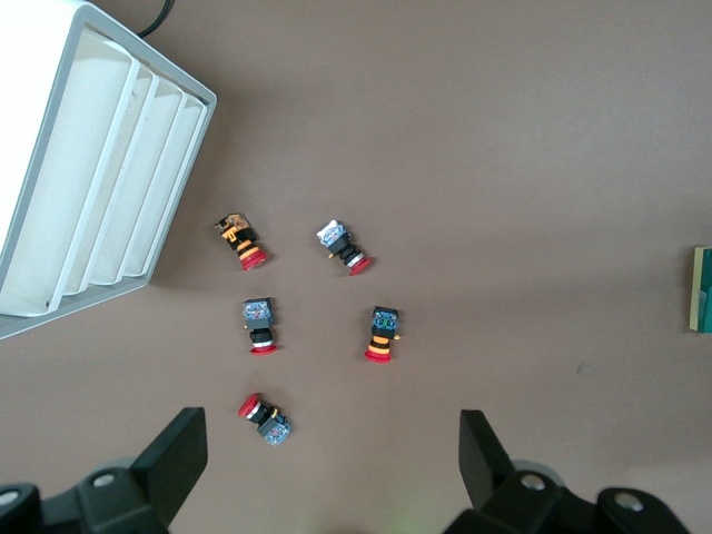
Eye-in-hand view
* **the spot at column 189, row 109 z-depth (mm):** 543
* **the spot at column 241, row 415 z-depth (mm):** 640
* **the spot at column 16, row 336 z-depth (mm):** 641
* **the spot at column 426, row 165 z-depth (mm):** 599
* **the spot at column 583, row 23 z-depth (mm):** 571
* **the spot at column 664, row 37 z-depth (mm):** 573
